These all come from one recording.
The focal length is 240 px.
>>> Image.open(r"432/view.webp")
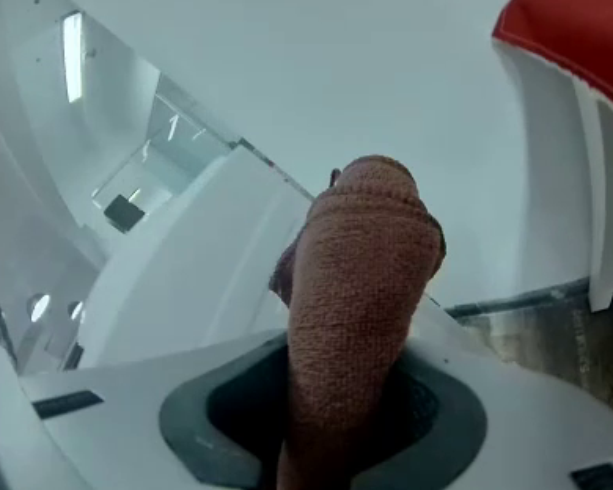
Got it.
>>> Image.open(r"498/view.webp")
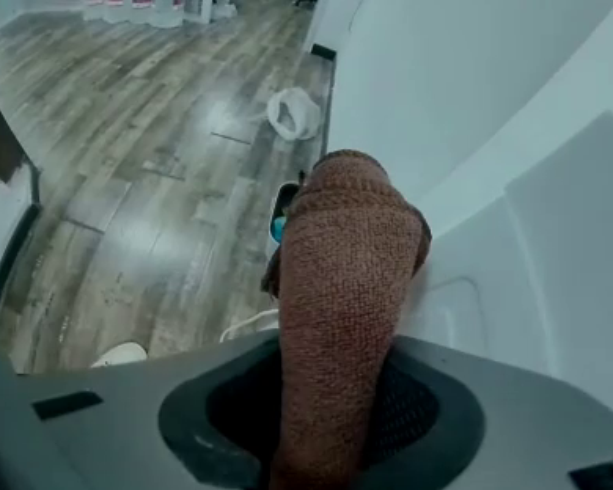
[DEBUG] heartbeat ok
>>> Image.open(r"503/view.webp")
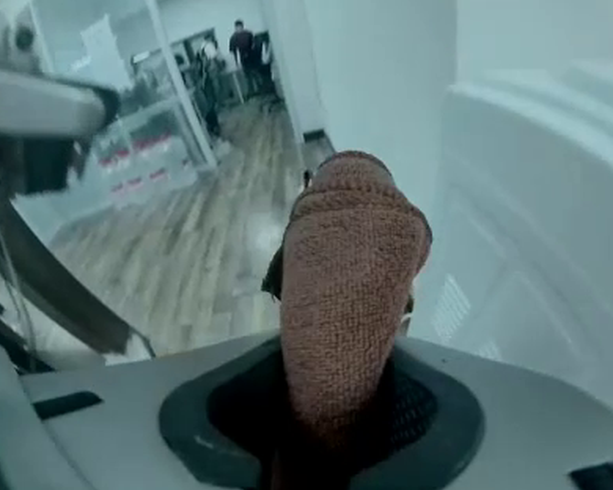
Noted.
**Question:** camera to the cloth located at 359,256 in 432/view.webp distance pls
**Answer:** 3.0in

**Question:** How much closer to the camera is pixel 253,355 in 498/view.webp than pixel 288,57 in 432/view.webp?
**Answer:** 6.2in

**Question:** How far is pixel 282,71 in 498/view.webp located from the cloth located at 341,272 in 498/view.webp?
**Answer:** 70.1in

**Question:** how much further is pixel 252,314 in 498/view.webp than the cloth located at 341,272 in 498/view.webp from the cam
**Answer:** 27.5in

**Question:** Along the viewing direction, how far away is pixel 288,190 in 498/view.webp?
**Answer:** 31.2in

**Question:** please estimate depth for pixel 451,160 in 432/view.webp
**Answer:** 11.4in

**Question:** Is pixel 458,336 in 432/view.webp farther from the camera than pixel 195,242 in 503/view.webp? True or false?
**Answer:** false

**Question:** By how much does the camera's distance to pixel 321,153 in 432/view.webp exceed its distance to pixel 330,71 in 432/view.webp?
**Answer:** 4.4in

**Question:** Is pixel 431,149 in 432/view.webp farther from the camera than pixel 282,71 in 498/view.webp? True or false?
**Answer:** false

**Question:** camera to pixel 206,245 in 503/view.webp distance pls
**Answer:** 56.7in

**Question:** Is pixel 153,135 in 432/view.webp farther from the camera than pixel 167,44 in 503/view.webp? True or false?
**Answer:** true

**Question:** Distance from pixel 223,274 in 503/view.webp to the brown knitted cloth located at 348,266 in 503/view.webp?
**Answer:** 49.8in

